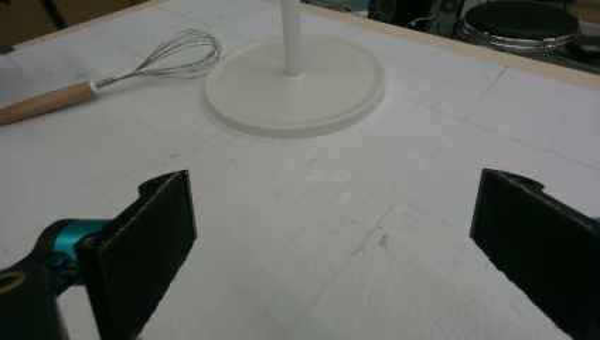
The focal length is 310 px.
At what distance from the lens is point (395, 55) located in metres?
0.390

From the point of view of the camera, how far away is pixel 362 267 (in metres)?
0.199

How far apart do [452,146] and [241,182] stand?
18.6cm

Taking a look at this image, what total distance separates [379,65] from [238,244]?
0.851 feet

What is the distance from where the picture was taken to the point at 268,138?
294mm

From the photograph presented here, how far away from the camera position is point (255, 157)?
27.6 cm

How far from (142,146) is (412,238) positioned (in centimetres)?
25.6

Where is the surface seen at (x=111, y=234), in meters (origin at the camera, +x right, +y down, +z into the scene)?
(-0.039, 0.013, 0.063)

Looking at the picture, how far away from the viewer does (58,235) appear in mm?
69

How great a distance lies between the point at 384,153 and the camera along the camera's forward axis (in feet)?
0.884

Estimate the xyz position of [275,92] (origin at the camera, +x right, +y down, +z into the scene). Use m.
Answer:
(-0.026, -0.082, 0.330)

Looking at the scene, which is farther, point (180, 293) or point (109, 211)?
point (109, 211)

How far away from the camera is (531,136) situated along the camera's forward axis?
27.2 centimetres

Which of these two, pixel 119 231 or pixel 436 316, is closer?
pixel 119 231

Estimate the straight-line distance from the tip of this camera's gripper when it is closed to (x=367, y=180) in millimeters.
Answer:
145

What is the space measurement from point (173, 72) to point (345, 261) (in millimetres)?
331

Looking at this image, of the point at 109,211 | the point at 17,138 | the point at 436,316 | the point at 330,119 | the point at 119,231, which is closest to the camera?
the point at 119,231

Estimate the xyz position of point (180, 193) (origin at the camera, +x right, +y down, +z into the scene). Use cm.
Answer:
(-3.4, 0.7, 8.7)

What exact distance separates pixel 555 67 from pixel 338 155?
0.288 metres

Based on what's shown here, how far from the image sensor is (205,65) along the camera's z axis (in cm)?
40.5

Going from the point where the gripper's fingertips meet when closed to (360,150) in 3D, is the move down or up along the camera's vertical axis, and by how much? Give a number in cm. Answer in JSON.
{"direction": "up", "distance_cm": 2.3}

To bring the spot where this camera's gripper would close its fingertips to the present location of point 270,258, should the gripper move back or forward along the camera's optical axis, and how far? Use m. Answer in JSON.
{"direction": "forward", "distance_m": 0.095}

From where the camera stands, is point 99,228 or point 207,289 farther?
point 207,289

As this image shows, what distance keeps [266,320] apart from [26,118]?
0.362m

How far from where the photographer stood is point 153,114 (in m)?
0.335

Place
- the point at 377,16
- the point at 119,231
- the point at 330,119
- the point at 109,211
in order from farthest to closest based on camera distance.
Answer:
the point at 377,16 > the point at 330,119 > the point at 109,211 > the point at 119,231

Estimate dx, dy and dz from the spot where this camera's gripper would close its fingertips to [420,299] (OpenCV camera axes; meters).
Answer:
(0.064, 0.071, 0.070)
